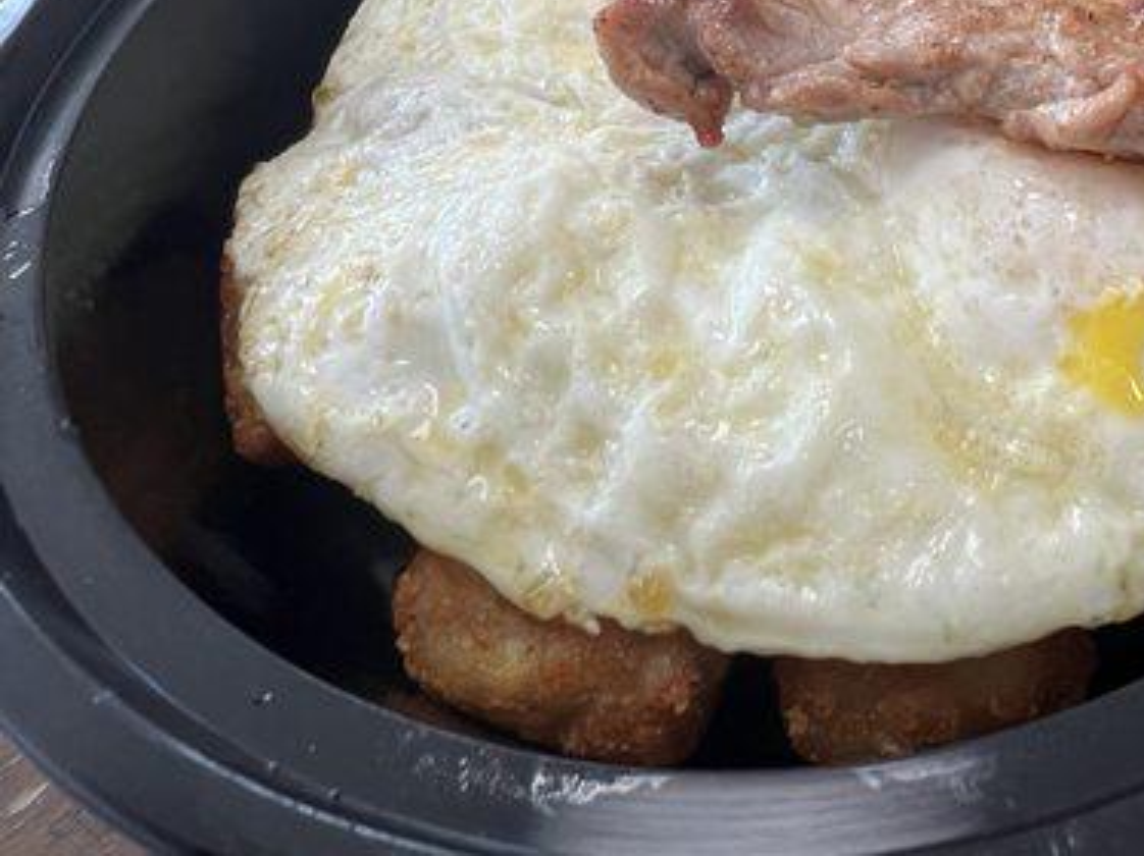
The distance of the golden brown potato near column 555, row 671 from the fried egg near column 754, row 301 is about 4.8 cm.
From where the picture was taken, the golden brown potato near column 555, row 671 is about 24.8 cm away.
The estimated length of the golden brown potato near column 555, row 671 is 3.7 cm.
